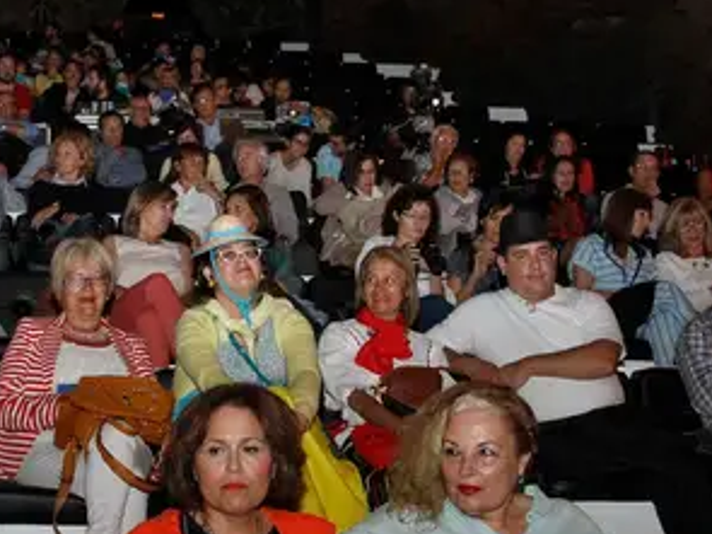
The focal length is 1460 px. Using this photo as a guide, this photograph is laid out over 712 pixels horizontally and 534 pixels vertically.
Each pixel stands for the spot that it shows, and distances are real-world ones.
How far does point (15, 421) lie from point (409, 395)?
3.47 ft

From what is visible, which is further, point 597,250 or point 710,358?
point 597,250

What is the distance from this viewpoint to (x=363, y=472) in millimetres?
4003

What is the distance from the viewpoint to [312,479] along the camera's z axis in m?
3.60

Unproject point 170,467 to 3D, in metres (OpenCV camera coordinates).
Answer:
(-0.35, 0.37, 2.71)

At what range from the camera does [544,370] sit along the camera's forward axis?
4.29 m

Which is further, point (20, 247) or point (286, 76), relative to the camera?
point (286, 76)

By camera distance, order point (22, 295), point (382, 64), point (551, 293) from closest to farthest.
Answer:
point (551, 293), point (22, 295), point (382, 64)

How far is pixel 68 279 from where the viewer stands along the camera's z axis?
4.01 meters

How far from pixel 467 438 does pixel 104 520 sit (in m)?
1.14

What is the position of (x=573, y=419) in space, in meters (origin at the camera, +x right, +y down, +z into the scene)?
(0.63, 0.44, 4.30)

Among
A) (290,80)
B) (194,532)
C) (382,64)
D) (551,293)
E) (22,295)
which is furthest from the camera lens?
(382,64)

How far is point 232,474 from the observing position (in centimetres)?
264

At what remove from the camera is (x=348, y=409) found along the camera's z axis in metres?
4.27

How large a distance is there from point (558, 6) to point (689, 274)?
931cm

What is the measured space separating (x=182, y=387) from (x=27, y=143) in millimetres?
4979

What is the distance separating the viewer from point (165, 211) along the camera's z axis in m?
5.38

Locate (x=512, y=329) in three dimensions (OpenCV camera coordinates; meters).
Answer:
(0.47, 0.19, 4.43)

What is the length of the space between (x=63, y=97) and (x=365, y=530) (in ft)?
31.0

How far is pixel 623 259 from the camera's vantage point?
19.8ft

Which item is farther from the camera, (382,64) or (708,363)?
(382,64)

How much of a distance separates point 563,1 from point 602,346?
10.6m

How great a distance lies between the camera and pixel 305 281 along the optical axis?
6.71m
